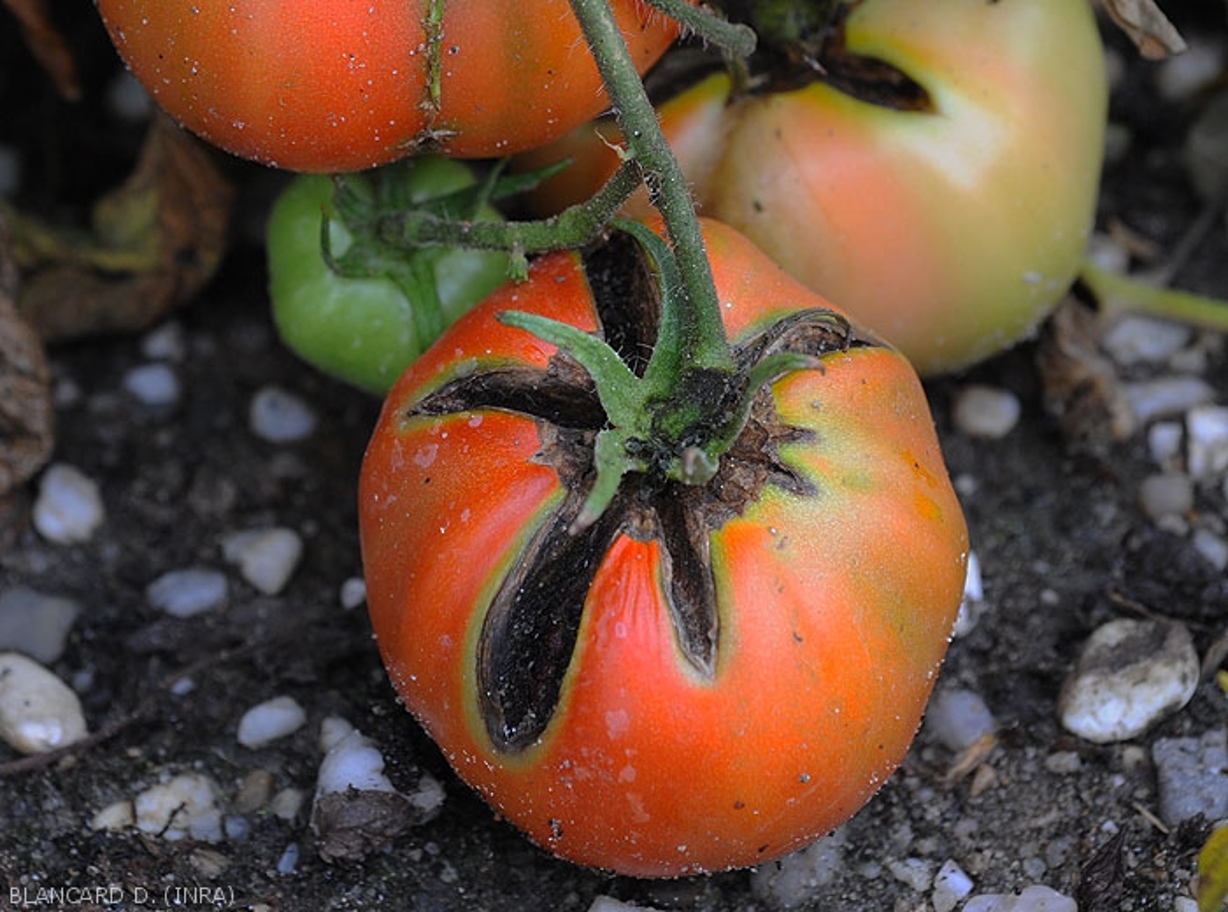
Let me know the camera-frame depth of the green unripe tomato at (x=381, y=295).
33.1 cm
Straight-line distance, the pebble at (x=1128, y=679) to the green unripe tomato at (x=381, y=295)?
11.9 cm
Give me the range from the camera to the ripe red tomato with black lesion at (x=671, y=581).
27.5 cm
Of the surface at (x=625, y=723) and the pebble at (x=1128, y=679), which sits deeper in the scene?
the pebble at (x=1128, y=679)
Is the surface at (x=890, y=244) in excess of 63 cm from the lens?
nope
